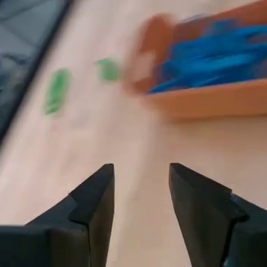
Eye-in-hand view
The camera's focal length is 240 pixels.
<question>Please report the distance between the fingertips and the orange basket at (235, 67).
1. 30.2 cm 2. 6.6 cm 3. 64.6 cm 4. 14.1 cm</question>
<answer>4</answer>
